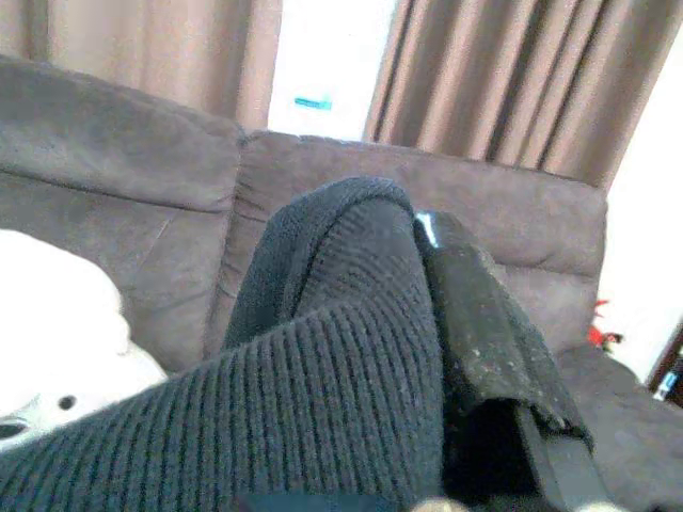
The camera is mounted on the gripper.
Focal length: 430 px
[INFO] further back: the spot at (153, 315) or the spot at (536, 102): The spot at (536, 102).
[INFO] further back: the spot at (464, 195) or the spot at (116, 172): The spot at (464, 195).
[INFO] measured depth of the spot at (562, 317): 948 mm.
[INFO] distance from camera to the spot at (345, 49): 1045 mm.
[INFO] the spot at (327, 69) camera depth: 1058 mm.
